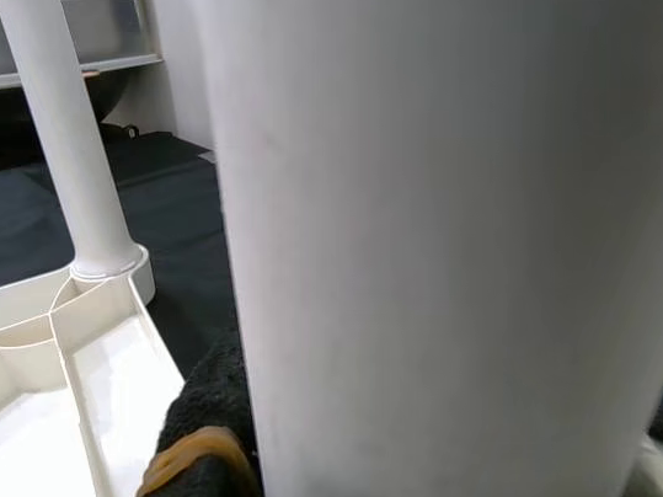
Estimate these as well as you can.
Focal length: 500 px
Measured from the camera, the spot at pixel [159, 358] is 302mm away.
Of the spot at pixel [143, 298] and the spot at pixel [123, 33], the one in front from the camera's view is the spot at pixel [143, 298].
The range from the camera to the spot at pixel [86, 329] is 330mm.
